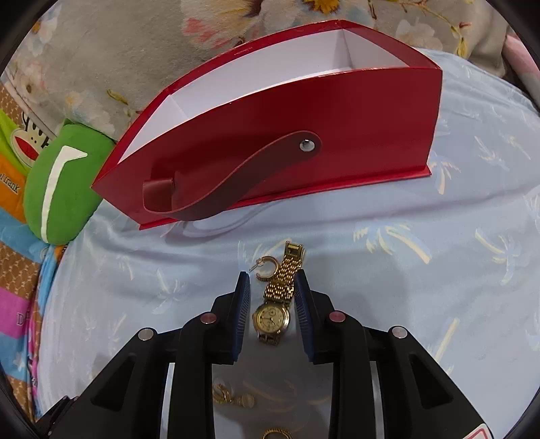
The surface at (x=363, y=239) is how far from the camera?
4.9 inches
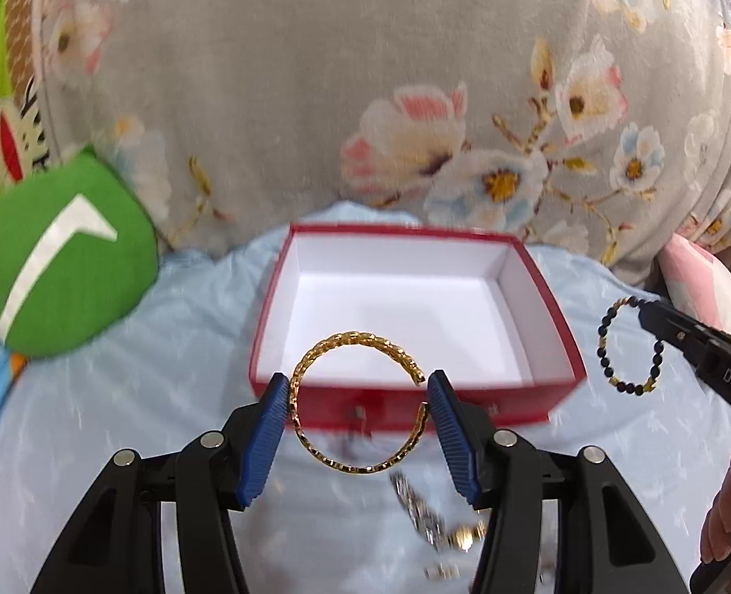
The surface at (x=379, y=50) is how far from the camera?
11.9 inches
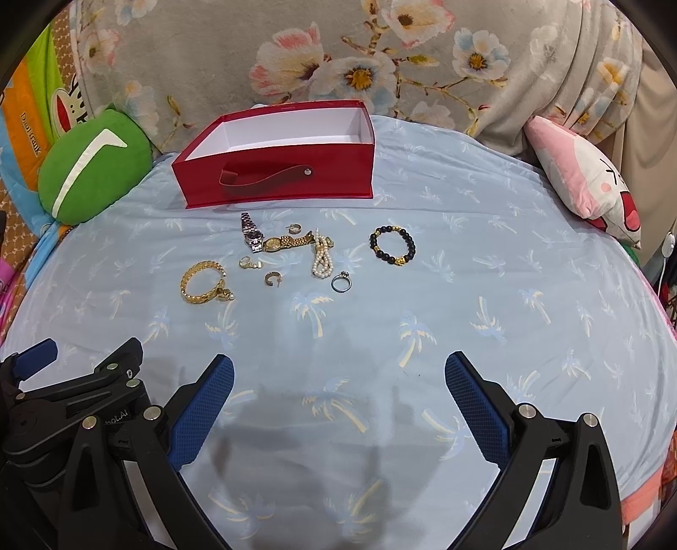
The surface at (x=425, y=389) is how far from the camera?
7.7 inches
